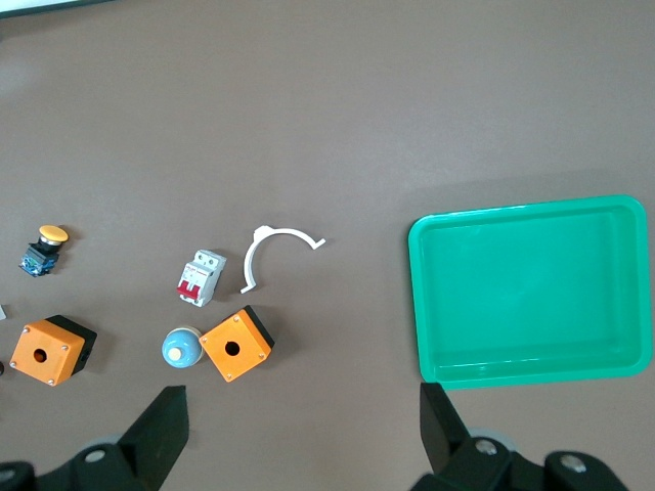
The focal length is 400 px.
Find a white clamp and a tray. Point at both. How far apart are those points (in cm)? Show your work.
White clamp: pixel (264, 230), depth ≈ 60.2 cm
Tray: pixel (533, 292), depth ≈ 59.0 cm
Offset across the image ≈ 41.5 cm
Depth offset = 60.2 − 59.0 = 1.2 cm
Straight-line distance = √(offset across the image² + depth offset²) = √(41.5² + 1.2²) = 41.5 cm
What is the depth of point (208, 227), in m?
0.62
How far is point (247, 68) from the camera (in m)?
0.59
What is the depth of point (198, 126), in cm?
60.6
